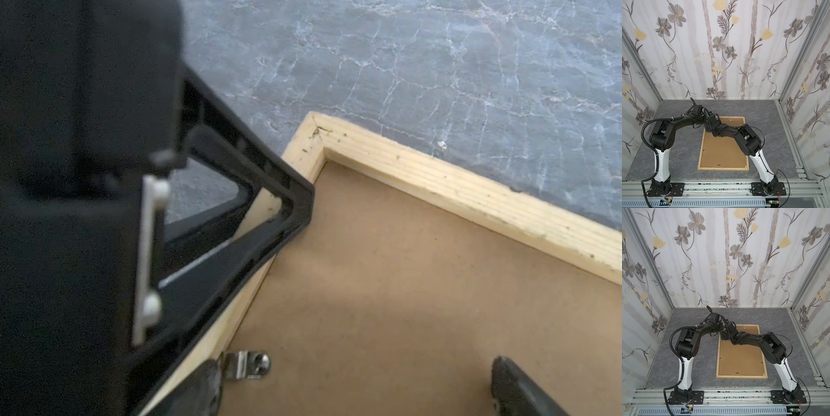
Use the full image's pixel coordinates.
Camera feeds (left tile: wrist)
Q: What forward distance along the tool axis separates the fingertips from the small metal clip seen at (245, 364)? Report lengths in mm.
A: 9
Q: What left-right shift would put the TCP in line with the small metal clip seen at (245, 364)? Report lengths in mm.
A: 37 to the left
